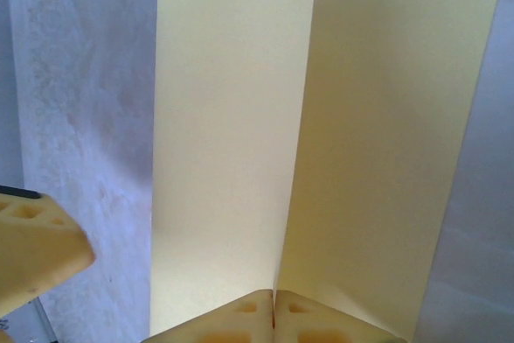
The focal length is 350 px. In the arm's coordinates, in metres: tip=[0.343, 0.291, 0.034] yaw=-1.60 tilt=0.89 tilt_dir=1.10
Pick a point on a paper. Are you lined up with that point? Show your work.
Paper: pixel (398, 41)
Spot straight below the gripper: (323, 286)
Gap right in the image ≈ 0.023 m
Gap up in the image ≈ 0.069 m
Image right, in the arm's axes = (cos(yaw), sin(yaw)) = (cos(-1.60), sin(-1.60)) = (-0.029, -1.000)
Image up, in the arm's axes = (-sin(yaw), cos(yaw)) = (1.000, -0.029)
Move = gap right · image right + gap up · image up = 0.023 · (-0.029, -1.000) + 0.069 · (1.000, -0.029) = (0.068, -0.025) m
New position = tip + move = (0.343, 0.291) + (0.068, -0.025) = (0.411, 0.266) m
Length of the move = √(0.068² + (-0.025)²) = 0.072 m
Lined up (within 0.02 m)? 0.072 ≥ 0.02, so no
